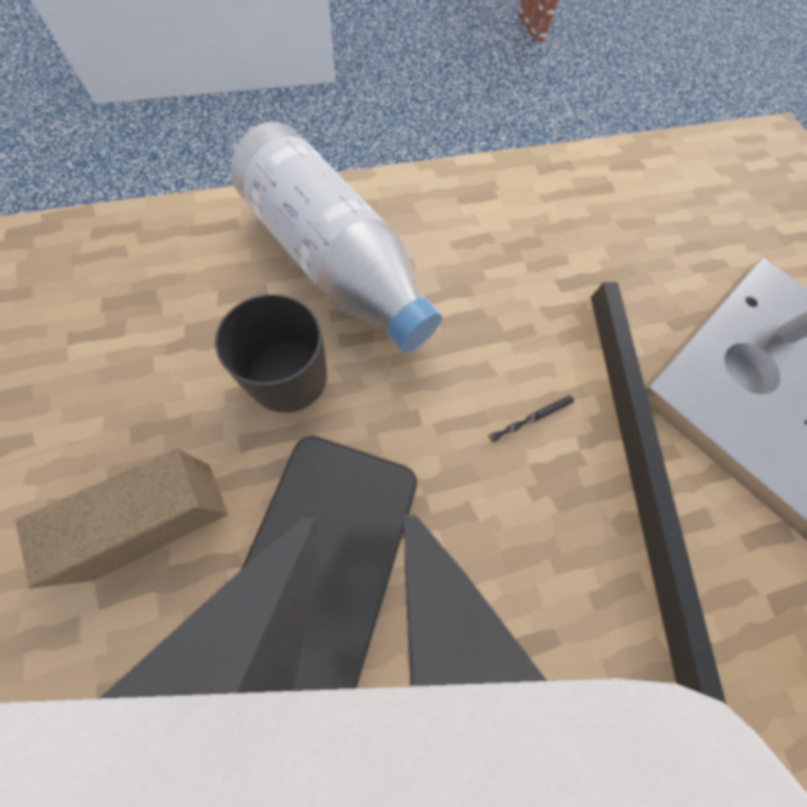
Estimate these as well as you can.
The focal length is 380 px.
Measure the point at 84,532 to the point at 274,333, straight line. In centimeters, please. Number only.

12.8

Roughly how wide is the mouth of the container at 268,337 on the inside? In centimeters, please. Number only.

4.8

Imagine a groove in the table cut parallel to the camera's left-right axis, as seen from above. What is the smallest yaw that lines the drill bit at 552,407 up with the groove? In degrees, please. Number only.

27

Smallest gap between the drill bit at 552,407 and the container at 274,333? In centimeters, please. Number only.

10.0

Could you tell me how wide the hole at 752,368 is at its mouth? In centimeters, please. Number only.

3.6

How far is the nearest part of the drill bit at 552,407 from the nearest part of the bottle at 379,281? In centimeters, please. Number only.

6.6

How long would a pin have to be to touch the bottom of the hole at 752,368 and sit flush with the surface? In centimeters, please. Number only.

1.2

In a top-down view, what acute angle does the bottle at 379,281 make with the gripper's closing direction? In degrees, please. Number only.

53

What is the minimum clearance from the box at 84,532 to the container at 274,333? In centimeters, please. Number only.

4.0

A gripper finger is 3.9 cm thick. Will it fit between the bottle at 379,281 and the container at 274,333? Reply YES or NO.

NO

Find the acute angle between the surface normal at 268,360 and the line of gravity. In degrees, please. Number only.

0

